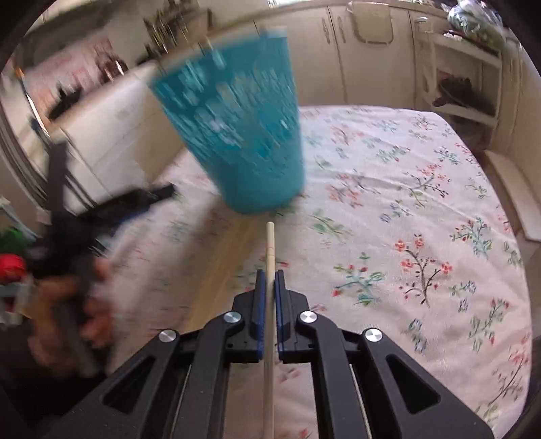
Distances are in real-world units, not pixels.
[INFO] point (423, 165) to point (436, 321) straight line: 18.0 cm
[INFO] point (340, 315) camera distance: 12.6 cm
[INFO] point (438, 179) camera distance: 17.1 cm
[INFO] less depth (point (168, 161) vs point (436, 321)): Point (436, 321)
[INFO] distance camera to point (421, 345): 9.1 cm
